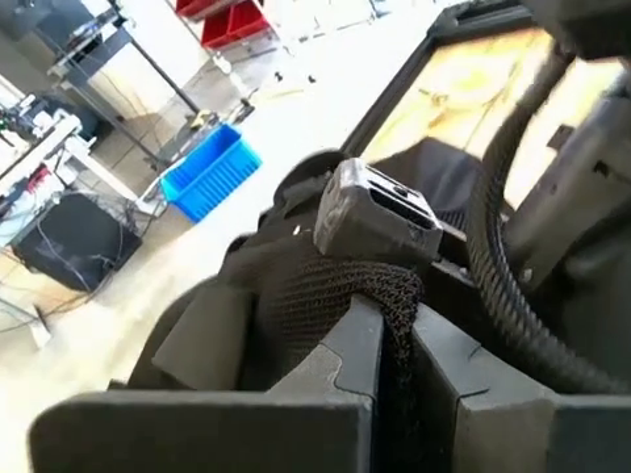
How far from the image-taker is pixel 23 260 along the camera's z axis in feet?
8.23

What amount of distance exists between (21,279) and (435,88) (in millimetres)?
3216

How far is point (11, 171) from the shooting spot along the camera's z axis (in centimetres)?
245.4

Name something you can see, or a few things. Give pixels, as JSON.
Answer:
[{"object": "grey plastic clip", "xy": [376, 216]}, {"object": "black mesh", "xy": [393, 287]}]

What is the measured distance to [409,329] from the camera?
82mm

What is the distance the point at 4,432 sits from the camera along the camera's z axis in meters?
2.07

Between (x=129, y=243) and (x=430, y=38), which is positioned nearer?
(x=430, y=38)

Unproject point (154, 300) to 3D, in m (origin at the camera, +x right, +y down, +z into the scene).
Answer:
(-0.799, 0.319, 2.182)

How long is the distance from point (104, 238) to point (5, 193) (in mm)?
544

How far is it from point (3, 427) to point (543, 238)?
268.2 centimetres

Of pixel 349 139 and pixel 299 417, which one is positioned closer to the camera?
pixel 299 417

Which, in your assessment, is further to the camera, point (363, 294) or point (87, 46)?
point (87, 46)

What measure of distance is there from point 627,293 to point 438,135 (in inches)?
15.62

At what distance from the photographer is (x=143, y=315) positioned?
213.2cm

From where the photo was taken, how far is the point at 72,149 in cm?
281.5

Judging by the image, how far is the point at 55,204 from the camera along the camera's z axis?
252.6cm

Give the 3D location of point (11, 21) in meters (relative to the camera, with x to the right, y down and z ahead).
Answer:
(-1.746, -1.238, 2.583)

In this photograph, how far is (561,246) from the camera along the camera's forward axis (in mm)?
131
